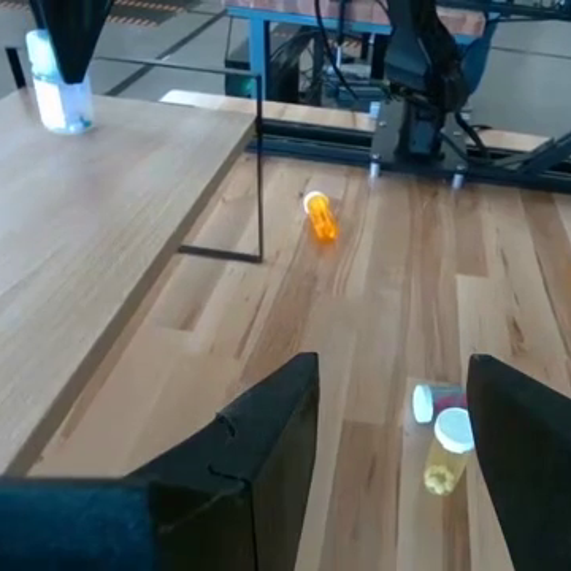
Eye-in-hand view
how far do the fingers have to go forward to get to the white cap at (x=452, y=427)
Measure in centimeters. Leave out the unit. 16.1
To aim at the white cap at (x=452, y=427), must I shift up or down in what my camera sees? down
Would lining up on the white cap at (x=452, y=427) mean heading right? yep
